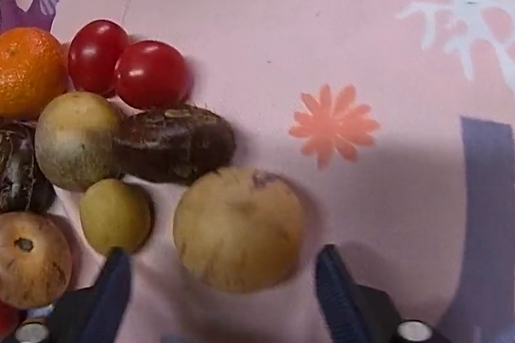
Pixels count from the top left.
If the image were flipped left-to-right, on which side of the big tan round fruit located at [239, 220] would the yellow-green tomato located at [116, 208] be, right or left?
right
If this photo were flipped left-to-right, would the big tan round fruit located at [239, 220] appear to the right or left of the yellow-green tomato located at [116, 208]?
left
